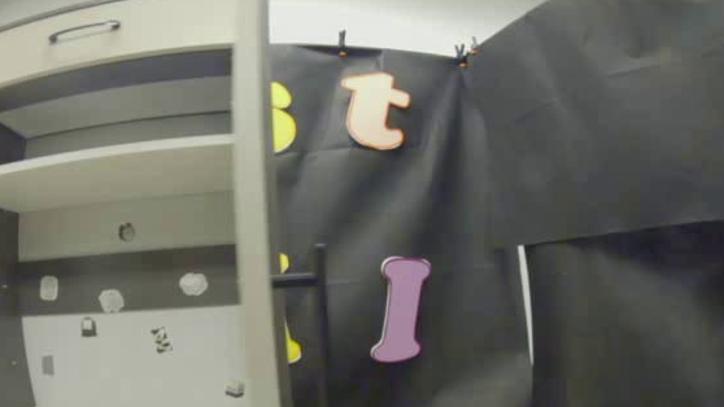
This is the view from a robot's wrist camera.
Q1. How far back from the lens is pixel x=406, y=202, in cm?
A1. About 109.4 centimetres.

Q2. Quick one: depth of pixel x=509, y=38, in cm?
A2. 108.6 centimetres.

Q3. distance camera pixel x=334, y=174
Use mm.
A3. Somewhere near 1074 millimetres.

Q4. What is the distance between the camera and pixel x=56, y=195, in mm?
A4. 565 millimetres from the camera.

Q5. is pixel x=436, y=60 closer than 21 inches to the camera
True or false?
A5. false

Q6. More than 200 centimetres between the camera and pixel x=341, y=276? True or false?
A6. false

